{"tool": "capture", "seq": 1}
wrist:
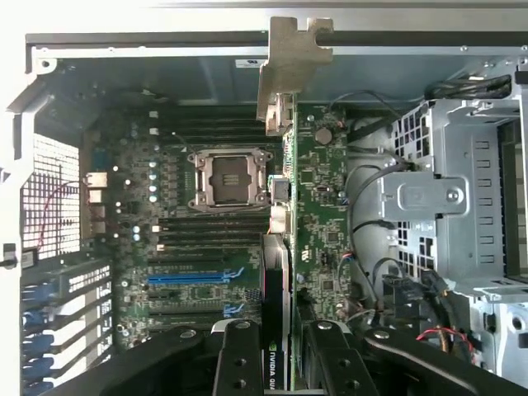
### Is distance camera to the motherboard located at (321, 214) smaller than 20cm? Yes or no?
No.

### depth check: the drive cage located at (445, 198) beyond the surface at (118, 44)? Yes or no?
Yes.

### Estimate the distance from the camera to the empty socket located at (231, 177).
39.1cm.

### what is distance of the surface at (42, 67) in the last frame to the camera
24.5cm.

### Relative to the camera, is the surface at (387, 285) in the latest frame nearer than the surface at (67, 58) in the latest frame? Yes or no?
No.

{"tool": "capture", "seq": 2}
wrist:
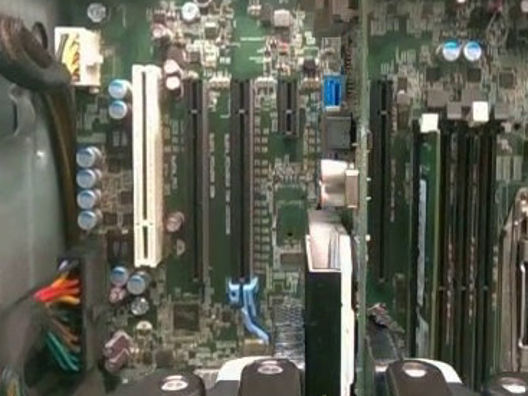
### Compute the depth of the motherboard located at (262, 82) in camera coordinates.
24.9cm.

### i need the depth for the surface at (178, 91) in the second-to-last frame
35.3cm.

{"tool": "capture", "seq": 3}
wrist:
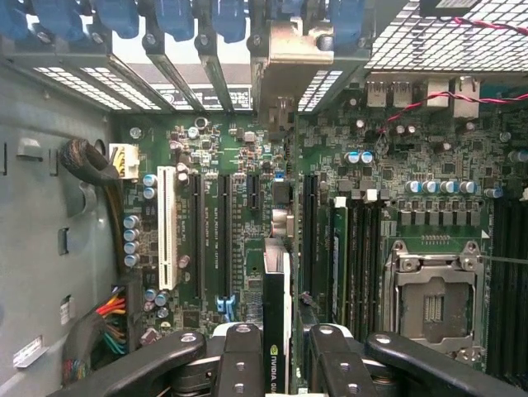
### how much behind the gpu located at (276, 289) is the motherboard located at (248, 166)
11.9cm.

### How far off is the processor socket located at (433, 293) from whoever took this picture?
24.1cm.

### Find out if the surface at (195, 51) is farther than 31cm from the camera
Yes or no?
No.

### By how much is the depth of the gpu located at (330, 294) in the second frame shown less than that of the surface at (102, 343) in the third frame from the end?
23.7cm.

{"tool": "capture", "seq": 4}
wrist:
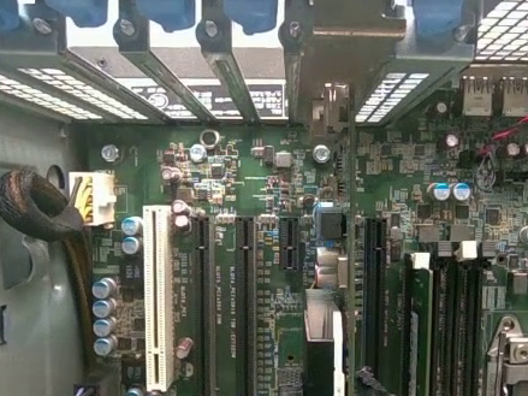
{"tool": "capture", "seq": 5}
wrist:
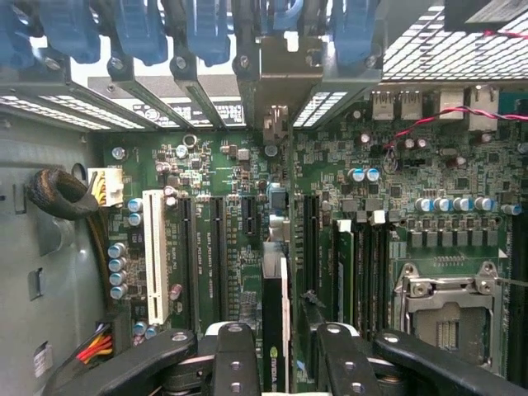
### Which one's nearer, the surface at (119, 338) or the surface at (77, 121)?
The surface at (77, 121).

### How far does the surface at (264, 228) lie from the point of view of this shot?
21.7cm.

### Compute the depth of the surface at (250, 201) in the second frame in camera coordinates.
25.6cm.

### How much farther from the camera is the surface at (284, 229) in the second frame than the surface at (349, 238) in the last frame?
6.9cm.

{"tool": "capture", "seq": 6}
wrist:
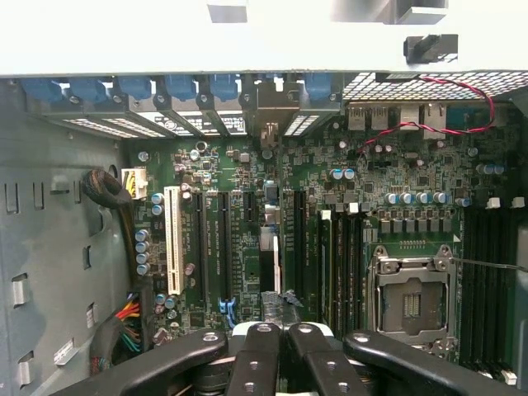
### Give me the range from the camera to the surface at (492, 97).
22.5cm.

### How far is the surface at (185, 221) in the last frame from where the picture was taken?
26.6cm.

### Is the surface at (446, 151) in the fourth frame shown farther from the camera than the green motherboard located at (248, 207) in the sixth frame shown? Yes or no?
No.

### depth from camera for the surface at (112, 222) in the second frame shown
26.1cm.

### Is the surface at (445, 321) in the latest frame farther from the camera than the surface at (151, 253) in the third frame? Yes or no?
Yes.

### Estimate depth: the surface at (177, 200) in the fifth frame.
20.9cm.

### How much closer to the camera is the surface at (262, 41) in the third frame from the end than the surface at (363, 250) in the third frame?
11.8cm.

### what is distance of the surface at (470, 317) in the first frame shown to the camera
31.7cm.

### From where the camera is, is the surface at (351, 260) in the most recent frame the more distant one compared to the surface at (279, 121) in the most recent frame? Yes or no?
Yes.

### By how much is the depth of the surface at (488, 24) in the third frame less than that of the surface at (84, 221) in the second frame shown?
12.7cm.

